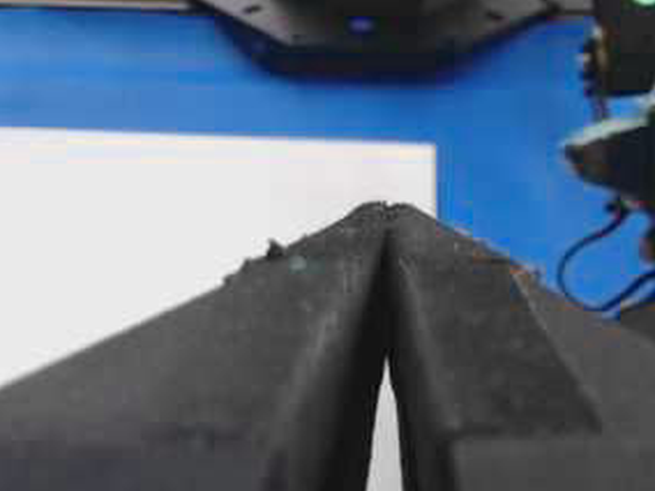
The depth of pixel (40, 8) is 807 mm.
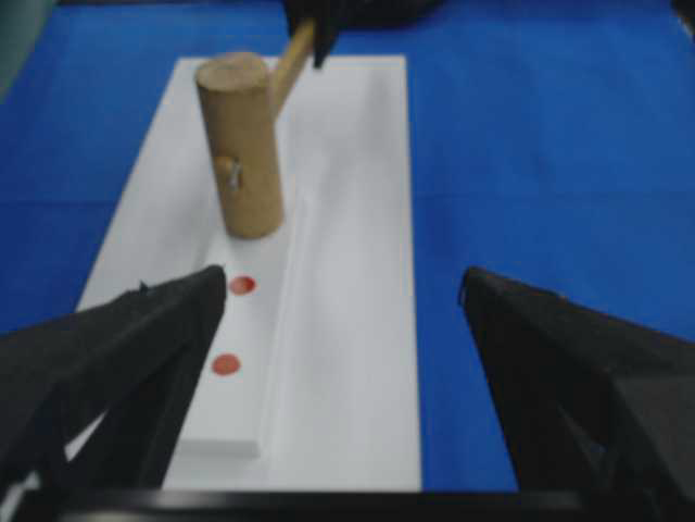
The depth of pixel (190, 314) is 142 mm.
